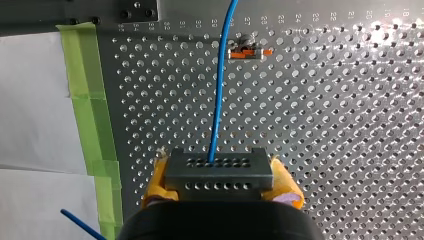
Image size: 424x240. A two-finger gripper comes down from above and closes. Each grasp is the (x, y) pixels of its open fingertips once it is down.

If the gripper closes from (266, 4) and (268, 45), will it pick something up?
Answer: No

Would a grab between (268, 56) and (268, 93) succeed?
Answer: No

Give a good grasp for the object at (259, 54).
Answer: [[247, 31], [250, 70]]

